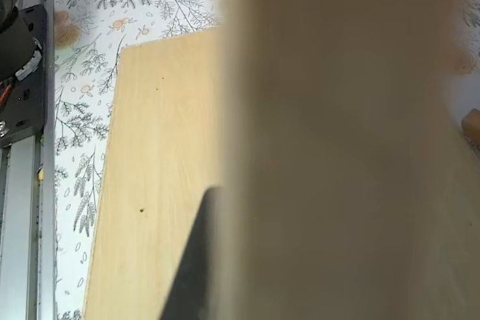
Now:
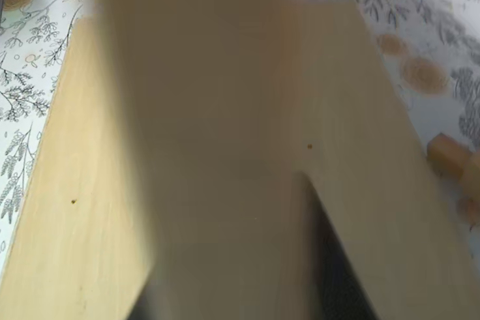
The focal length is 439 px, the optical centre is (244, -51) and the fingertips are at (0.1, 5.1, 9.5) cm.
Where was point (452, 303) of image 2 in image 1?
out of view
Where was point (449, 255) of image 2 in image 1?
out of view
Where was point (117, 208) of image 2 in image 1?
[182, 210]
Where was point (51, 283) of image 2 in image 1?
[131, 282]
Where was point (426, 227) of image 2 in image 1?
[469, 196]
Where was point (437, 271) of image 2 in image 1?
out of view
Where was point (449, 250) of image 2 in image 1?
out of view
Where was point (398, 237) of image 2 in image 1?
[444, 208]
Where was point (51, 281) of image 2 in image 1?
[132, 279]
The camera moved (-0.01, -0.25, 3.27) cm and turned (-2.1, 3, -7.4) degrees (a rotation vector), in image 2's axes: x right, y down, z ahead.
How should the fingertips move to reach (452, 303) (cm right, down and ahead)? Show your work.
Match in image 1: out of view, so can't triangulate
Depth by eye ≈ 26.2 cm
Right of the camera ≈ 12.4 cm
Down from the camera ≈ 19.8 cm
From the fingertips = (right, down, depth) − fingertips = (12.4, 19.8, 26.2) − (0.1, 5.1, 9.5) = (12.3, 14.7, 16.7) cm
Between the fingers? no
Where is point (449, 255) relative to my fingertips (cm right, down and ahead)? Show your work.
Match in image 1: out of view, so can't triangulate
Depth by eye ≈ 28.2 cm
Right of the camera ≈ 13.1 cm
Down from the camera ≈ 18.4 cm
From the fingertips = (right, down, depth) − fingertips = (13.1, 18.4, 28.2) − (0.1, 5.1, 9.5) = (13.0, 13.3, 18.7) cm
Between the fingers? no
